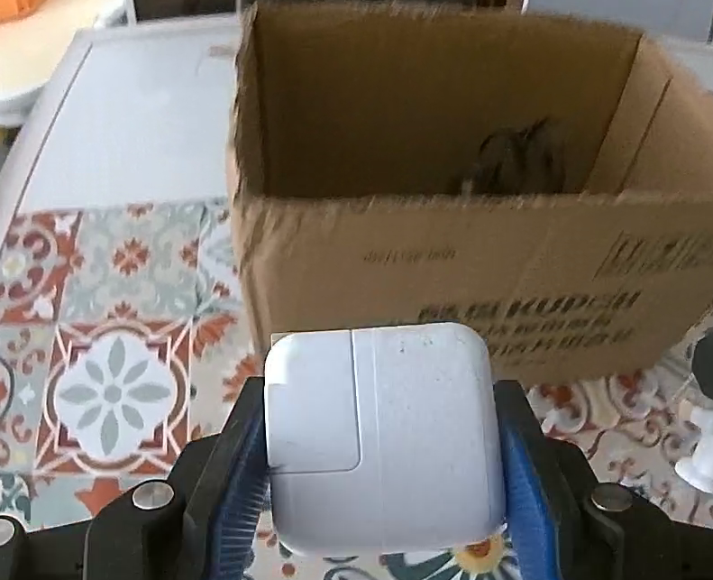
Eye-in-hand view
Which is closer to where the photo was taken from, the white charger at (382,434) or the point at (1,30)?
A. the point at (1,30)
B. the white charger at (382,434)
B.

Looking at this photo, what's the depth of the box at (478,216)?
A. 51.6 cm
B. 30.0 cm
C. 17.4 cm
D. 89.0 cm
C.

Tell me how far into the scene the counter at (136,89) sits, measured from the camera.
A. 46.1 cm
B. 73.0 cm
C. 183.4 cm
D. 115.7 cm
A.

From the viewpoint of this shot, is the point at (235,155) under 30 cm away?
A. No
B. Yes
B.

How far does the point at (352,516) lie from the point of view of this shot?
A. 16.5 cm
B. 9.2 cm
B.

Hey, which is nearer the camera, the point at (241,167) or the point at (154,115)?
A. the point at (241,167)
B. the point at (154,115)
A.

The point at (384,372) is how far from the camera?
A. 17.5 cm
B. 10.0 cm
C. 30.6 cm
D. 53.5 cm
B.

